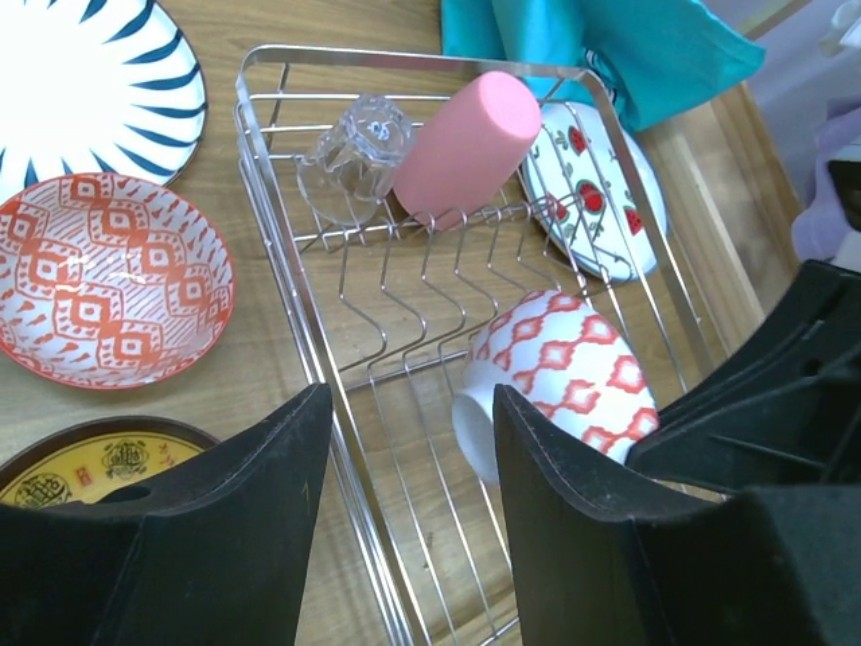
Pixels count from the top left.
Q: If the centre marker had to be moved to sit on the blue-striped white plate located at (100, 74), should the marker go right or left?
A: left
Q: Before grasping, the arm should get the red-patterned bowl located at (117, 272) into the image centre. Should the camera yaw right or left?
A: left
